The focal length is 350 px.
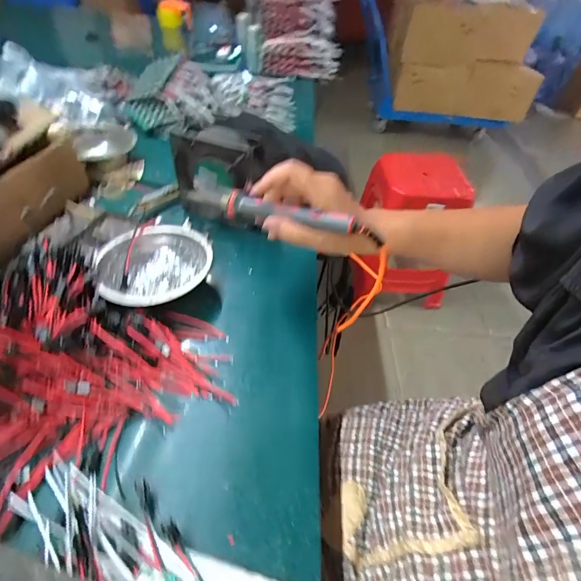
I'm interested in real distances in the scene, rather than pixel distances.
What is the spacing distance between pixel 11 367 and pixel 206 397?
6.14 inches

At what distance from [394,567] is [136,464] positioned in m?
0.22

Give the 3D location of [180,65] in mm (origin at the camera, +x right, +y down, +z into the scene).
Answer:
(-213, -436, 686)

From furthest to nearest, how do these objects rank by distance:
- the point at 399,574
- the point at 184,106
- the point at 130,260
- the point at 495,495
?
1. the point at 184,106
2. the point at 130,260
3. the point at 399,574
4. the point at 495,495

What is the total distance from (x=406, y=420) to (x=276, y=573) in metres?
0.22

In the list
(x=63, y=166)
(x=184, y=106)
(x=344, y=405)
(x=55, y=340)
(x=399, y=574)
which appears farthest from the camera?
(x=344, y=405)

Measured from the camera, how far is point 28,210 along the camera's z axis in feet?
1.36

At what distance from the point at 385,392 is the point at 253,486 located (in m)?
1.12

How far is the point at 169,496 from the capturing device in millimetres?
263

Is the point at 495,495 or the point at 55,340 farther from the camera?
the point at 55,340

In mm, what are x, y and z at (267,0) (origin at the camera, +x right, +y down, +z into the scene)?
(-70, -877, 1071)

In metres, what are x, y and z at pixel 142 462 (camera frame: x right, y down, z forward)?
(-0.118, 0.138, 0.279)

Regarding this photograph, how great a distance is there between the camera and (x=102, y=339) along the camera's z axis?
0.33 meters

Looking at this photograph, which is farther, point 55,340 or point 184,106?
point 184,106

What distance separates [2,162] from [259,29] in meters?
1.05

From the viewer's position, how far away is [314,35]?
107.2cm

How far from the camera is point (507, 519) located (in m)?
0.21

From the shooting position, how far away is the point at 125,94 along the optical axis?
2.356 ft

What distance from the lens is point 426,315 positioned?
1252 mm

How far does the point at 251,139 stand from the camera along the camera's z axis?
45.5 centimetres

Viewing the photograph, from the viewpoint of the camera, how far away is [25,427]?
0.927ft

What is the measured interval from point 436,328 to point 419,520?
3.492 feet

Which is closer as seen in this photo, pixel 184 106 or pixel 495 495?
pixel 495 495
